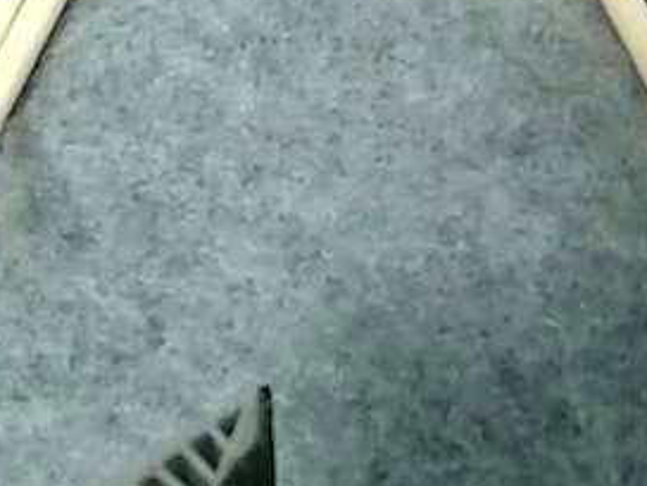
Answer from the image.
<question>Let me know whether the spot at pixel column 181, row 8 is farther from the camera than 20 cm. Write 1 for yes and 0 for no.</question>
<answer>0</answer>
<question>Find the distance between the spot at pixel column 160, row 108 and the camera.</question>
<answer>Its depth is about 16.3 cm.</answer>
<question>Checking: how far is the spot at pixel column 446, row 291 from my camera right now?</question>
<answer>I'd estimate 15.3 cm.</answer>
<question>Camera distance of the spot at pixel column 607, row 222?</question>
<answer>15.3 cm from the camera.</answer>
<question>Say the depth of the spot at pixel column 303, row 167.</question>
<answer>I'd estimate 15.9 cm.</answer>
